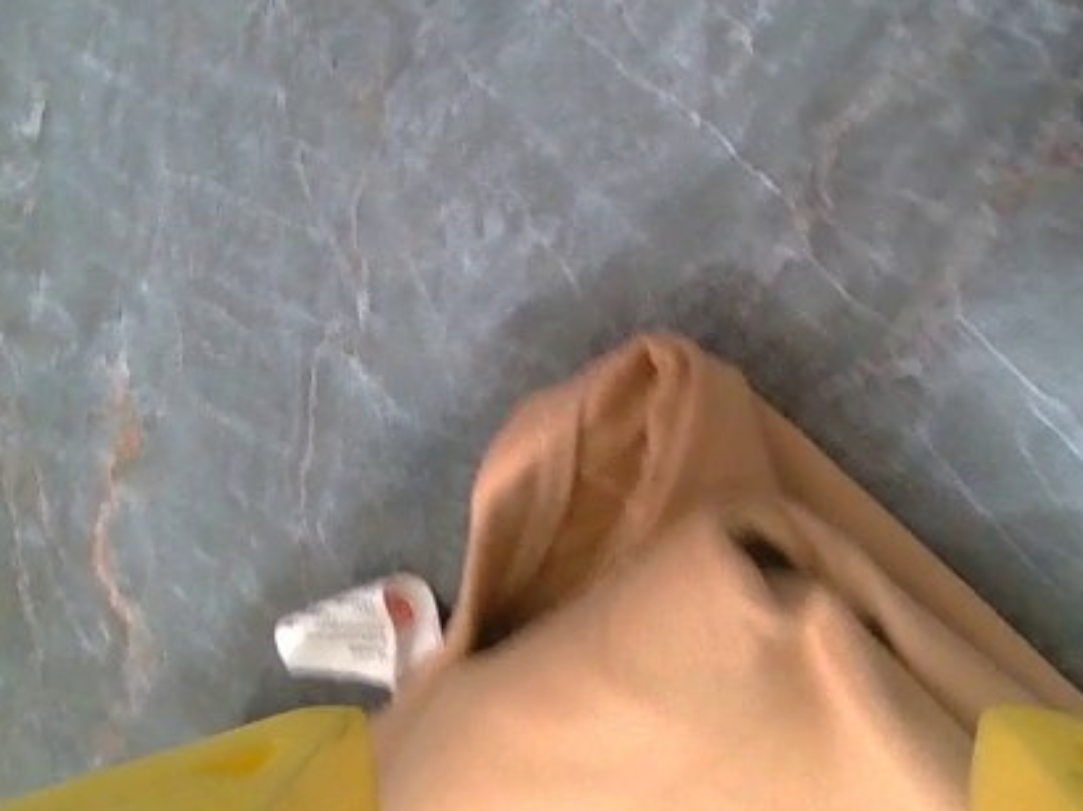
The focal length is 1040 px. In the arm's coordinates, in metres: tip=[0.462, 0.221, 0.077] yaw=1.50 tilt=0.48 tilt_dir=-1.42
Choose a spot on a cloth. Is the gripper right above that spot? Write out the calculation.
Cloth: at (672, 770)
Spot straight below the gripper: (759, 610)
Offset right in the image ≈ -0.007 m
Offset up in the image ≈ -0.024 m
Image right, in the arm's axes = (cos(yaw), sin(yaw)) = (cos(1.50), sin(1.50)) = (0.071, 0.997)
Image up, in the arm's axes = (-sin(yaw), cos(yaw)) = (-0.997, 0.071)
Move = offset right × image right + offset up × image up = -0.007 × (0.071, 0.997) + (-0.024) × (-0.997, 0.071) = (0.023, -0.009) m
New position = tip + move = (0.462, 0.221) + (0.023, -0.009) = (0.485, 0.212) m
Length of the move = √(0.023² + (-0.009)²) = 0.025 m
Lined up (within 0.02 m)? 0.025 ≥ 0.02, so no
